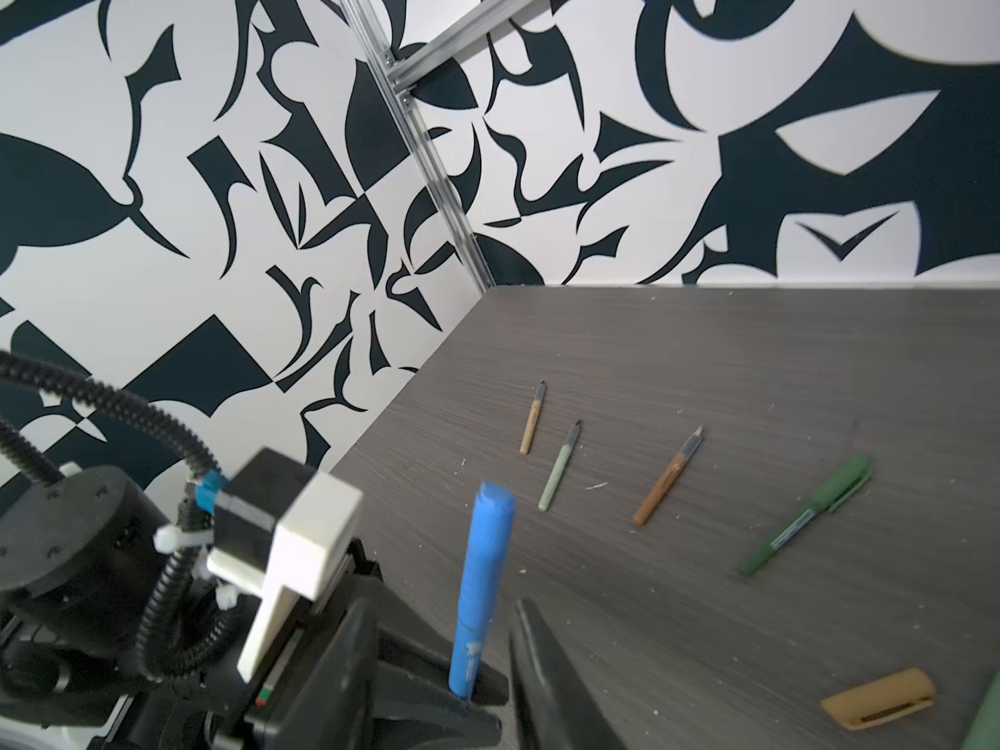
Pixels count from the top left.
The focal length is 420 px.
Q1. If this photo were turned upside down, would the dark green pen located at (842, 485) show up to the right or left of the pale green pen located at (567, 449)?
A1. left

Q2. If the dark green pen located at (842, 485) were pushed toward the right edge of the photo, would it get horizontally farther from the pale green pen located at (567, 449)?
A2. yes

Q3. To separate the tan pen located at (670, 475) from the gripper, is it good advice to move the tan pen located at (670, 475) toward the camera image's left?
A3. no

Q4. If I add a logo on one half, which half makes it overlap the tan pen located at (670, 475), left or right?
A4. right

